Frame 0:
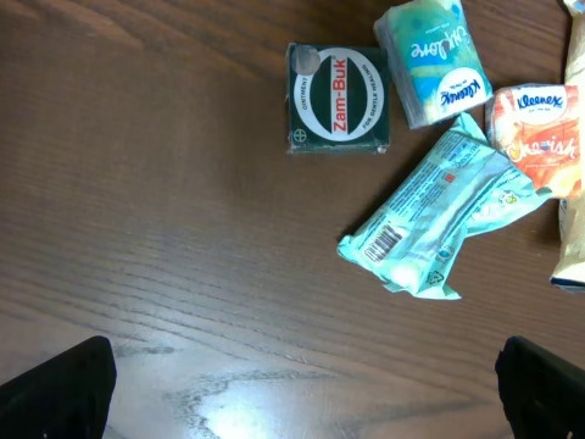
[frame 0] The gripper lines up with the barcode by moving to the right.
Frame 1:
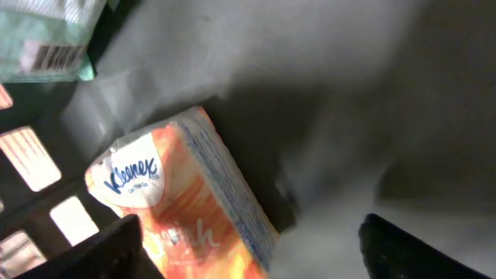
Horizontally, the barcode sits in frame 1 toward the left.
